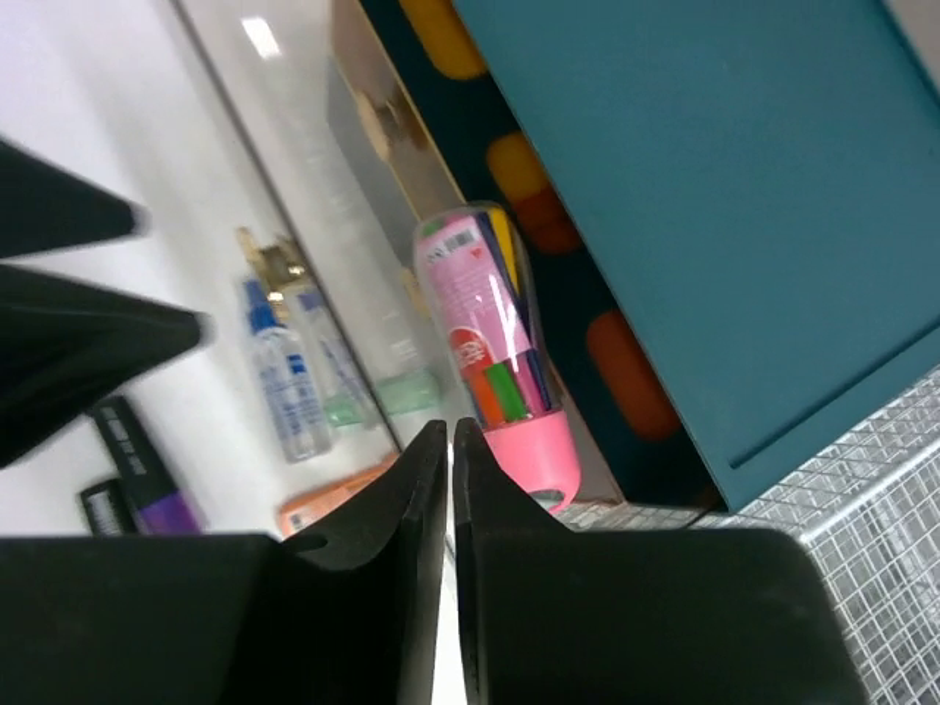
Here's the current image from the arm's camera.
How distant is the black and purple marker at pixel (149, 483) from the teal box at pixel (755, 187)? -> My estimate is 374 mm.
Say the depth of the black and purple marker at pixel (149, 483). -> That's 358 mm.
